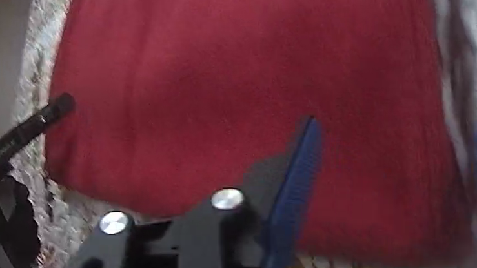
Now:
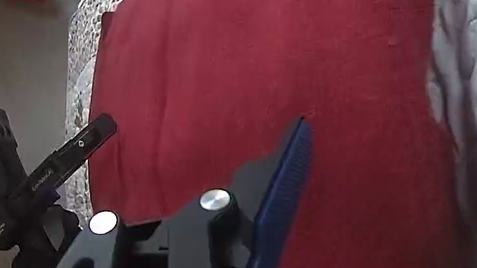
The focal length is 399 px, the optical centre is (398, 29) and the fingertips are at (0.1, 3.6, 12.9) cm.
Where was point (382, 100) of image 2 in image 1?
[381, 25]
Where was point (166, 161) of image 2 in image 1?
[142, 97]
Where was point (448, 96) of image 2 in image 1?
[438, 17]
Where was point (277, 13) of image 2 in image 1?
out of view
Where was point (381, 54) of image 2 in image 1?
out of view
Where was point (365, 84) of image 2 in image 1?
[366, 11]
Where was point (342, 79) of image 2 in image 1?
[343, 7]
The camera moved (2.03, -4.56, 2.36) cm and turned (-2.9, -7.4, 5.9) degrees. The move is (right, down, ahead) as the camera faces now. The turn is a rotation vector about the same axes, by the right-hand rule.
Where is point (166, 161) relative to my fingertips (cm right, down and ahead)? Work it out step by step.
In image 1: (142, 97)
Lens distortion: too large to triangulate
Depth: about 25.2 cm
Right of the camera: about -17.5 cm
Down from the camera: about 9.9 cm
From the fingertips = (right, down, depth) - fingertips = (-17.5, 9.9, 25.2) - (0.1, 3.6, 12.9) = (-17.6, 6.3, 12.3) cm
If I closed now, would that point be between the fingertips? no
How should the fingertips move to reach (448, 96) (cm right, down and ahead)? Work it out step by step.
In image 1: (438, 17)
Lens distortion: small
Without the rotation = (438, 17) rotated by (2.9, 7.4, -5.9) degrees = (489, -11)
Shift in y = -11 - 96 = -107 px
Pixels from centre = -11 - 29 = -40 px
Depth = (focal length * move down - pixels from centre * move ahead) / shift = (399 * (-4.56) - (-40) * 2.36) / (-107) = (-1819.44 - (-94.4)) / (-107) = -1725.04 / (-107) = 16.1 cm
Right of the camera = (x - centre x) * depth / focal length = (448 - 398) * 16.1 / 399 = 2.0 cm
Down from the camera = (y - centre y) * depth / focal length = (96 - 29) * 16.1 / 399 = 2.7 cm
From the fingertips = (right, down, depth) - fingertips = (2.0, 2.7, 16.1) - (0.1, 3.6, 12.9) = (1.9, -0.9, 3.2) cm
If I closed now, would that point be between the fingertips? no
